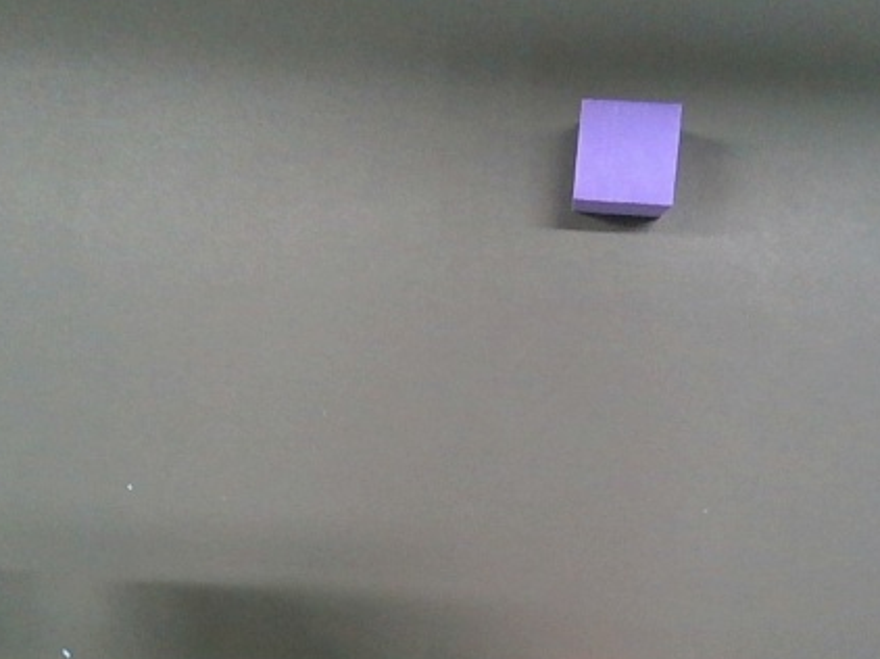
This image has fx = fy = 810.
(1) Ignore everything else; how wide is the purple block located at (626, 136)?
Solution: 5.9 cm
